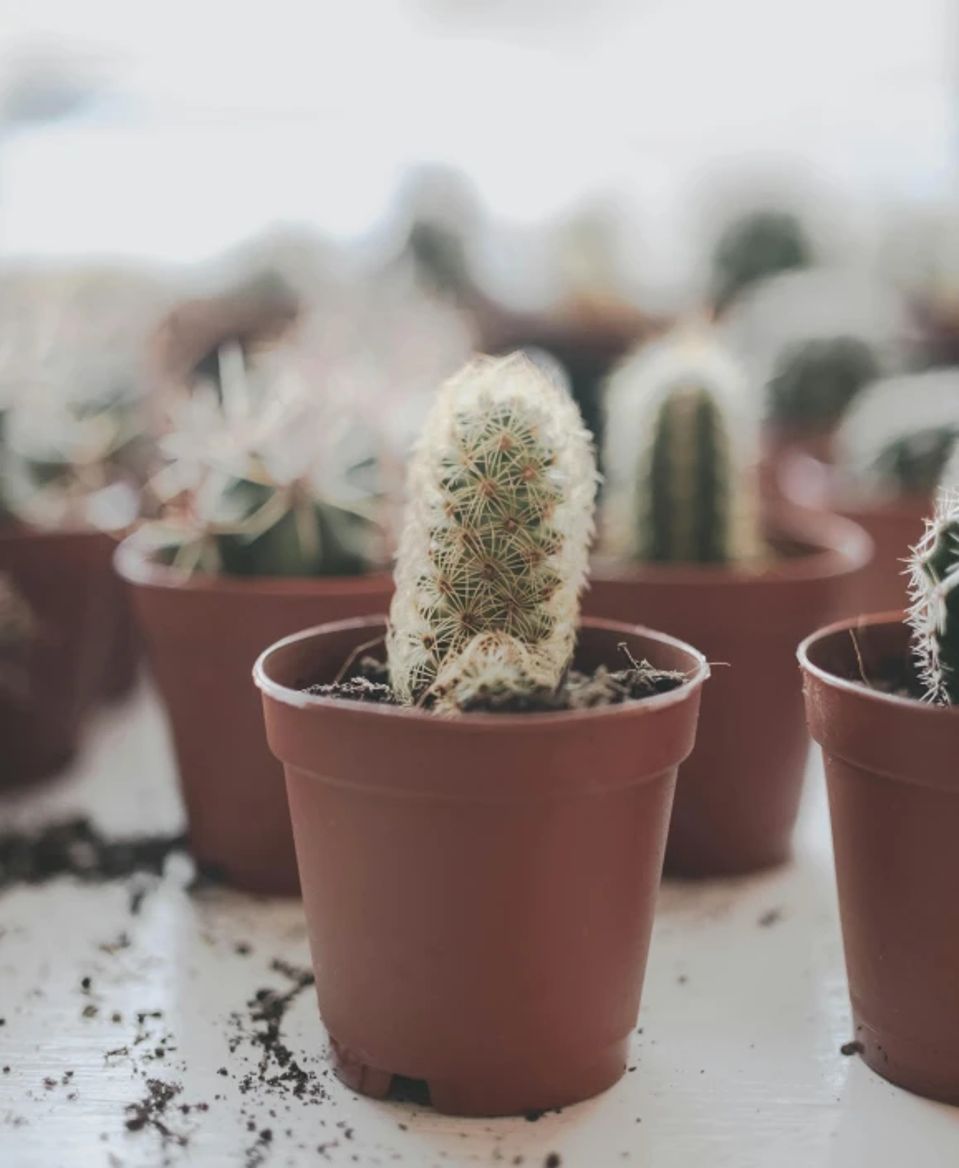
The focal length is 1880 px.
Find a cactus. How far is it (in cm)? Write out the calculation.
Location: (494, 527)
Opposite edges: (428, 693), (527, 358)
Size in the image = sqrt((527 - 428)^2 + (693 - 358)^2) = 349 px
Real size ≈ 4.4 cm
Depth = focal length * real size / size in the image = 1880 * 4.4 / 349 = 23.7 cm
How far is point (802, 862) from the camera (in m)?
0.30
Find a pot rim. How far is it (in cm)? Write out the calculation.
Location: (476, 718)
Opposite edges: (254, 681), (701, 685)
Size in the image = sqrt((701 - 254)^2 + (685 - 681)^2) = 447 px
Real size ≈ 5.4 cm
Depth = focal length * real size / size in the image = 1880 * 5.4 / 447 = 22.7 cm
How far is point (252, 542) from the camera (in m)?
0.30
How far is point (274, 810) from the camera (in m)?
0.29
